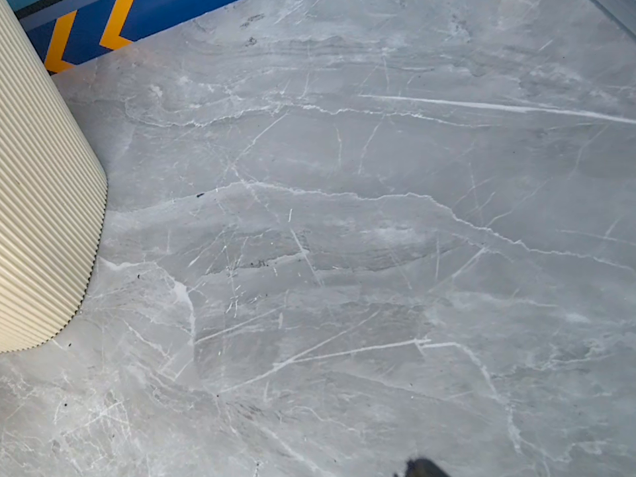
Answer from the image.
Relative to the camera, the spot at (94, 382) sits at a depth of 310 mm.
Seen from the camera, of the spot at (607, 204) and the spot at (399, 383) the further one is the spot at (607, 204).
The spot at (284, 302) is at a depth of 334 mm.
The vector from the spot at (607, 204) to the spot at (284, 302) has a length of 214 mm.
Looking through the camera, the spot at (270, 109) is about 426 mm away.
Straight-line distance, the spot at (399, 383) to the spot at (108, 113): 377 mm.
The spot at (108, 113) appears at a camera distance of 449 mm.
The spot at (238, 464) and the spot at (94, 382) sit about 124 mm from each other.
